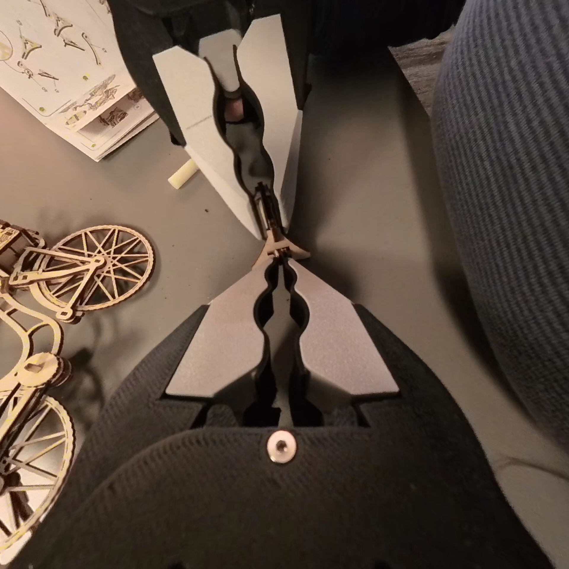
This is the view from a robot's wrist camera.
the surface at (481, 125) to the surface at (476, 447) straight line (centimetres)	13.5
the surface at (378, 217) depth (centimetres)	16.9
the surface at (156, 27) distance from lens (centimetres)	11.3
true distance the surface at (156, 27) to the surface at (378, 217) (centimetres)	15.8
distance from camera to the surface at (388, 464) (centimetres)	4.8
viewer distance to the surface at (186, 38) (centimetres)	11.8
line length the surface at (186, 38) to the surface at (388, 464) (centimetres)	18.6
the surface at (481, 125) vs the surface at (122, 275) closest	surface at (481, 125)
